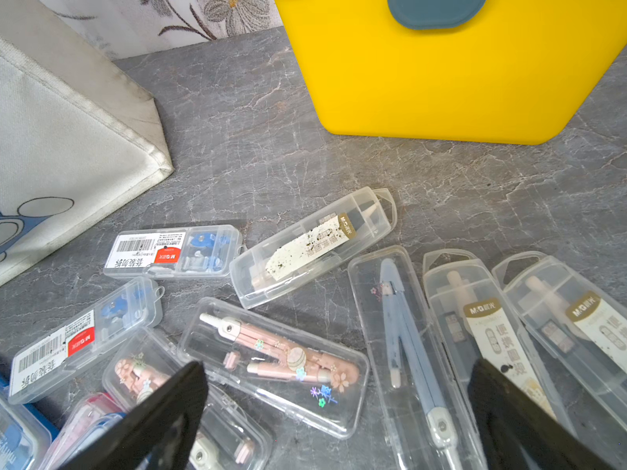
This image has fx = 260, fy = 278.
[request] Is 8 centimetres more than the distance from the fingertips to the yellow lidded box near (461, 73)?
[reply] No
[request] Give the lateral move that would center the gripper on the pink compass case near (278, 366). A rough figure will do. Don't use digits.
[reply] Four centimetres to the left
[request] Given the gripper's current pointing direction, how far ahead of the fingertips is the pink compass case near (278, 366)? A rough figure will do. Don't use digits.
[reply] Six centimetres
